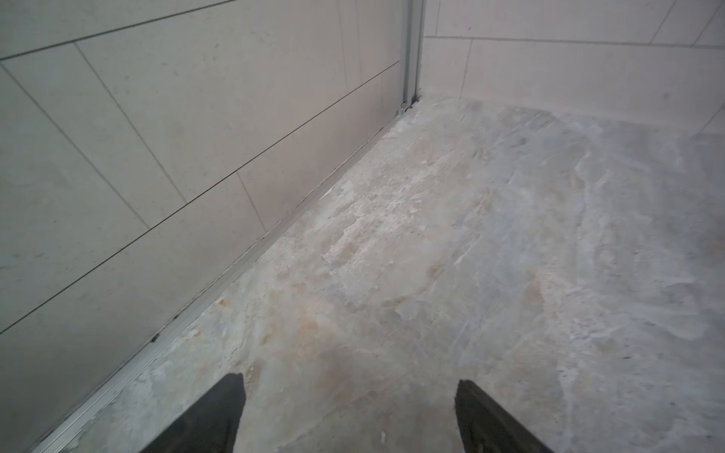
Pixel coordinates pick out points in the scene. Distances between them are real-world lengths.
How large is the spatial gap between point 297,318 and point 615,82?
51.1 centimetres

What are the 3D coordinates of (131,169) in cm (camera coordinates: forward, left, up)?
(19.6, 17.1, 4.9)

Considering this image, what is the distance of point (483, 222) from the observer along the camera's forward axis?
0.244 metres

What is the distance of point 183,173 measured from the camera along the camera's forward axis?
0.744 ft

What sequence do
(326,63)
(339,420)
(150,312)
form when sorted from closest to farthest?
(339,420) < (150,312) < (326,63)

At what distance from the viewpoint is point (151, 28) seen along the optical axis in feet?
0.586

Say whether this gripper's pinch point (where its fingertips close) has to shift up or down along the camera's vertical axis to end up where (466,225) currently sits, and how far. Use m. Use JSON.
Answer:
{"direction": "up", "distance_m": 0.061}

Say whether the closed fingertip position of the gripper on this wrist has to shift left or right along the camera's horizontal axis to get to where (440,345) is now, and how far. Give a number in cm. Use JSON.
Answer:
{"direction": "right", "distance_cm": 6.1}

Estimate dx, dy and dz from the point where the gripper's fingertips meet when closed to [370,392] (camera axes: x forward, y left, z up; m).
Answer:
(0.068, -0.012, -0.043)

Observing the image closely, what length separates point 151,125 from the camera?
0.197 m

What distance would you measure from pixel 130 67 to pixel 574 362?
0.349m

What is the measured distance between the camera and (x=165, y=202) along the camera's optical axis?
223 millimetres

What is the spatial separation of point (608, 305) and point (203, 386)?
0.292m

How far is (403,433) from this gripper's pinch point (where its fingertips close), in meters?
0.082

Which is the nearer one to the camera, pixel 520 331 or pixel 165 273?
pixel 520 331

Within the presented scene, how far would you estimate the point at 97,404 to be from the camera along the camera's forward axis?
213 millimetres

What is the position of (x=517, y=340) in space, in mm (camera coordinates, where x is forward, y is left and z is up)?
(173, -113, -66)

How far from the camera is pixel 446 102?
1.418ft

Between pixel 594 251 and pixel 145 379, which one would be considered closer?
pixel 145 379

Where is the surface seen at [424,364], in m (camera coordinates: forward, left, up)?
(0.170, -0.049, -0.080)

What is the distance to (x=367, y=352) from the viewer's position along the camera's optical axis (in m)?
0.179

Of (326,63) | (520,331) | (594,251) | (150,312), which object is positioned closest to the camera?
(520,331)

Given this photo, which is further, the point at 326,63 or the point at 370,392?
the point at 326,63

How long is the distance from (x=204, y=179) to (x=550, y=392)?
0.310 m

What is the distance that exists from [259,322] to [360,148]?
32.0cm

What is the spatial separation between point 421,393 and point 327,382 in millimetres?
61

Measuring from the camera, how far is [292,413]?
16.0cm
